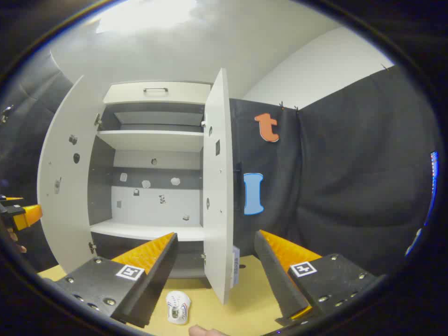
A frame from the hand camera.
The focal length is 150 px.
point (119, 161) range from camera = 27.7 inches
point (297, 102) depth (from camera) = 48.2 inches
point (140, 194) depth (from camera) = 28.3 inches
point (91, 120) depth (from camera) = 15.0 inches
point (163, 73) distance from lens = 62.5 inches
